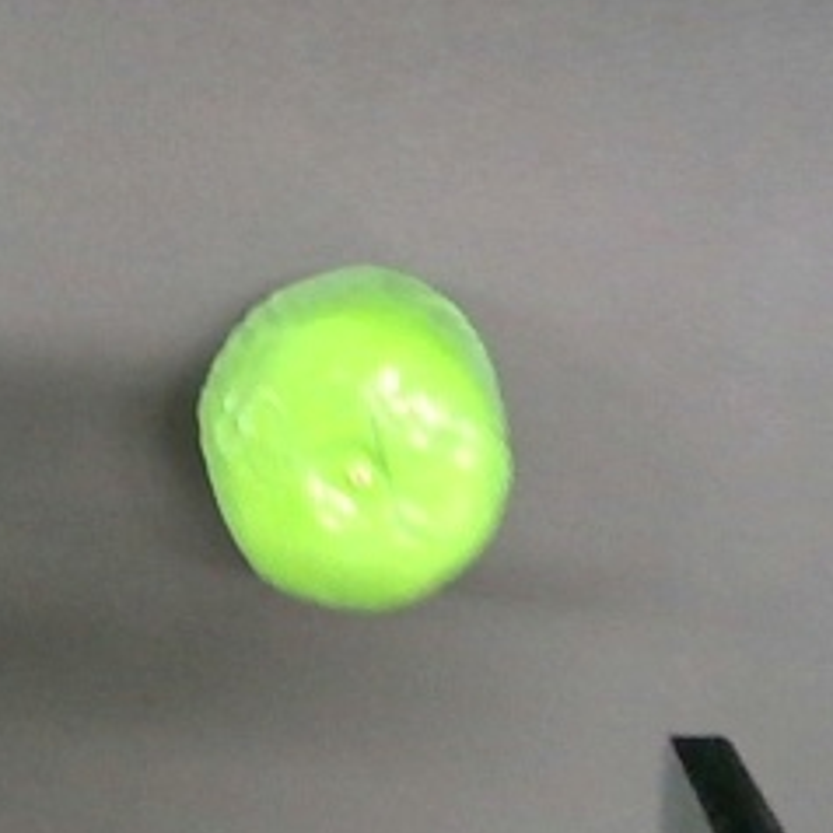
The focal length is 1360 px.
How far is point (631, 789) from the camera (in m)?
0.358
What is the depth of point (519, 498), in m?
0.348
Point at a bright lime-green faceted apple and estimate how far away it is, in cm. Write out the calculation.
Position in the image: (351, 404)
Edges: (211, 478), (503, 405)
Span in the image = √((503 − 211)² + (478 − 405)²) = 301 px
Physical span ≈ 6.3 cm
Depth = focal length × physical span ÷ span in the image = 1360 × 6.3 ÷ 301 = 28.5 cm
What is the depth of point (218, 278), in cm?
34.0
